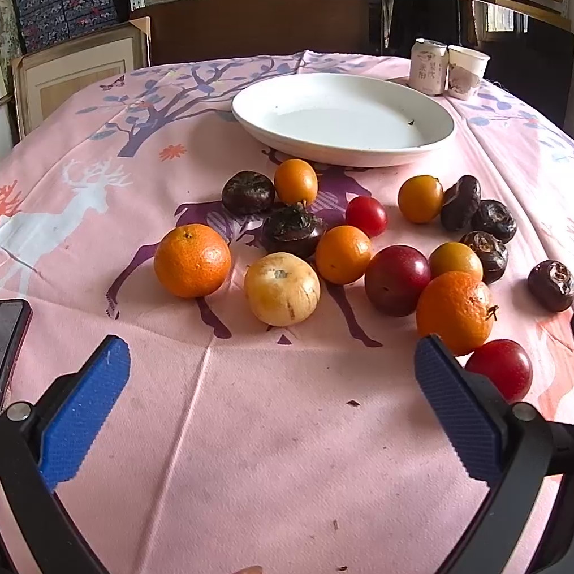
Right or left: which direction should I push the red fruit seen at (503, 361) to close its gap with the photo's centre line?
left
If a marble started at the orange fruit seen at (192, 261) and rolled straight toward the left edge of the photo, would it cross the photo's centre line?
no
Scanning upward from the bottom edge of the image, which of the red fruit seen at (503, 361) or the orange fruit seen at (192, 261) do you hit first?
the red fruit
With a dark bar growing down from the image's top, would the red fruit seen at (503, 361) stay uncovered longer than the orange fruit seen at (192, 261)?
yes
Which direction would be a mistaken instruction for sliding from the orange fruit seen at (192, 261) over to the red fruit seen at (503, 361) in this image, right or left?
left
